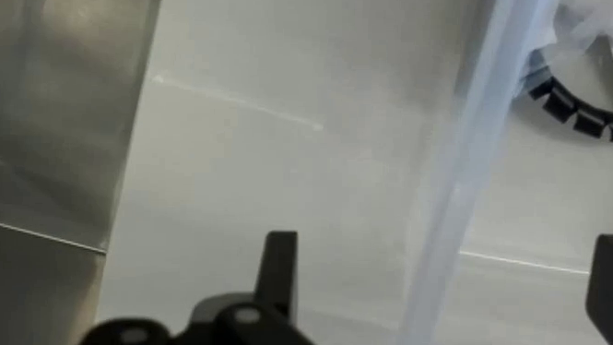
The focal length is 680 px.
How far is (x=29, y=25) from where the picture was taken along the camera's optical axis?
42.4 centimetres

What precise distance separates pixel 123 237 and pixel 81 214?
0.659 feet

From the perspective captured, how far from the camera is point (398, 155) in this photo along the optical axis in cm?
27.1

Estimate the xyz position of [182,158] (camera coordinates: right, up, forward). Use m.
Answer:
(-0.050, 0.006, 0.274)

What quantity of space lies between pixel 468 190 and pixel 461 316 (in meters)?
0.07

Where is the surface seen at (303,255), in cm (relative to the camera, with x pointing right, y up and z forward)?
(-0.1, -3.6, 29.3)

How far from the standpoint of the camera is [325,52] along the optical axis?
9.97 inches

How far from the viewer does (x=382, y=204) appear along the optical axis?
0.923ft

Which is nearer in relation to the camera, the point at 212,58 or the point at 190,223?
the point at 212,58

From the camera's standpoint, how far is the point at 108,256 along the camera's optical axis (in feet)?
0.97

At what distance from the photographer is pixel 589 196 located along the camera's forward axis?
0.28m

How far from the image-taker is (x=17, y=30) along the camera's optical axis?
42.5 centimetres

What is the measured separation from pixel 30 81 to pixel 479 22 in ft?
1.00

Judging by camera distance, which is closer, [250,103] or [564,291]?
[250,103]

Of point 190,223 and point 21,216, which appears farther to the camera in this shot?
point 21,216

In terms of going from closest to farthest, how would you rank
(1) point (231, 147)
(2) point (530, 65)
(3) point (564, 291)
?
(2) point (530, 65) < (1) point (231, 147) < (3) point (564, 291)

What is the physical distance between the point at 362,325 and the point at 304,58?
12.9cm

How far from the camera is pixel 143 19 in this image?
423 millimetres

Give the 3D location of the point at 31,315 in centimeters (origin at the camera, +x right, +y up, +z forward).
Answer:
(-17.5, -9.1, 43.2)

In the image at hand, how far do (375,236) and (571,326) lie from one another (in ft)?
0.34

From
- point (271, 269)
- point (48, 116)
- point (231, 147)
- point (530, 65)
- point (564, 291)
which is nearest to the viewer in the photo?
point (271, 269)

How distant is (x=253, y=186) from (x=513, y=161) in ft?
0.35

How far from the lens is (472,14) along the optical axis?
0.24 metres
